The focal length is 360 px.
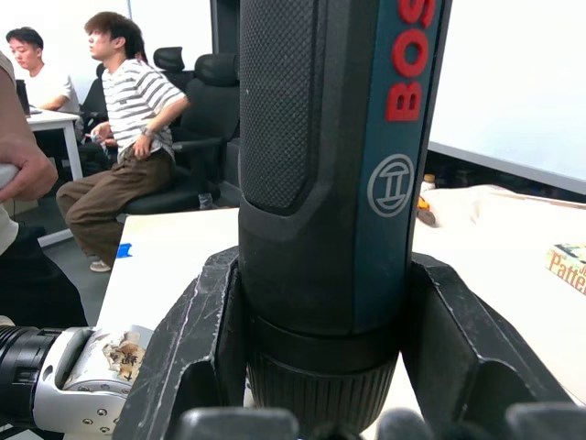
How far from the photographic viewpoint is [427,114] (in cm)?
6.3

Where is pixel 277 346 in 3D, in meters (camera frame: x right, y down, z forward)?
(-0.003, 0.026, 0.074)

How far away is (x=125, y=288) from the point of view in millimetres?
415

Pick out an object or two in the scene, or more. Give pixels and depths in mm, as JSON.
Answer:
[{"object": "electric screwdriver", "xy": [338, 165], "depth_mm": 58}]

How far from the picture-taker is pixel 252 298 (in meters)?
0.074

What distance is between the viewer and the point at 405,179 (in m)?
0.063

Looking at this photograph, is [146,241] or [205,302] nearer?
[205,302]

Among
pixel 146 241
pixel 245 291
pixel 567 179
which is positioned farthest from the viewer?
pixel 567 179

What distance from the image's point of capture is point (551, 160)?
821 millimetres

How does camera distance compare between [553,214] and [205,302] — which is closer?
[205,302]

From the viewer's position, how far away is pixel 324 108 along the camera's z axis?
56 millimetres

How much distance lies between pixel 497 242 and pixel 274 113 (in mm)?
575

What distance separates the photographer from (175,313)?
0.065 metres

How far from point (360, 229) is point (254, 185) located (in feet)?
0.067

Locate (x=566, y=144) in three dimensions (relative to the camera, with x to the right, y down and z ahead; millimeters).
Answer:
(605, -161, 790)

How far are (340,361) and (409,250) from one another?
2.6cm

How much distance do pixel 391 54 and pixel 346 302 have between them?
42mm

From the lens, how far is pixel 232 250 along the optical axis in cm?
8.7
